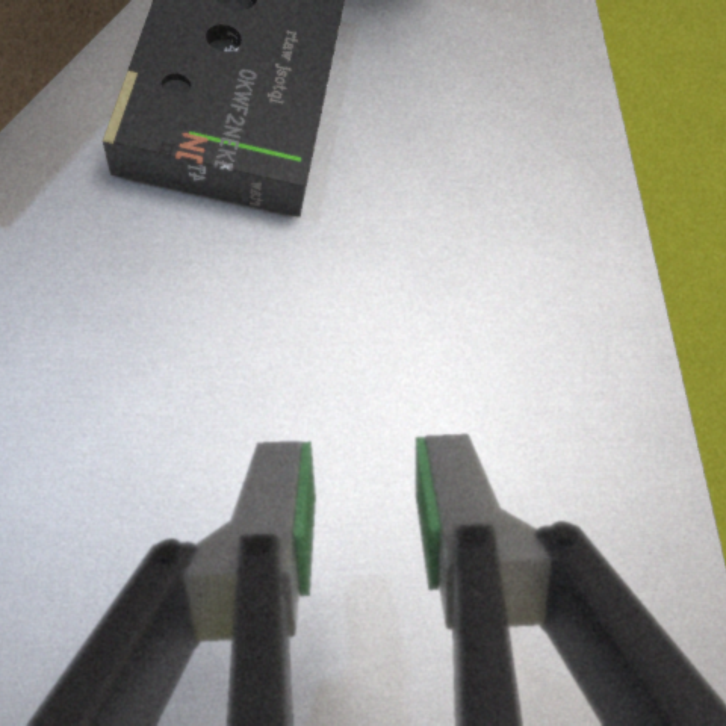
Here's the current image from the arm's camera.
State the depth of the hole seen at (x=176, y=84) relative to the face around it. 0.3 centimetres
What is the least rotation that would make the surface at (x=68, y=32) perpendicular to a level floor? 0 degrees
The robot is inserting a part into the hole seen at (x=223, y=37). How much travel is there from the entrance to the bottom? 0.8 centimetres
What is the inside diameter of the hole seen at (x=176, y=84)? 1.1 centimetres
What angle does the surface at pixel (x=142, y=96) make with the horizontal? 0 degrees
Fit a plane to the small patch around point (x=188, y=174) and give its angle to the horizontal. 90 degrees
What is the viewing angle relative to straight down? 24 degrees
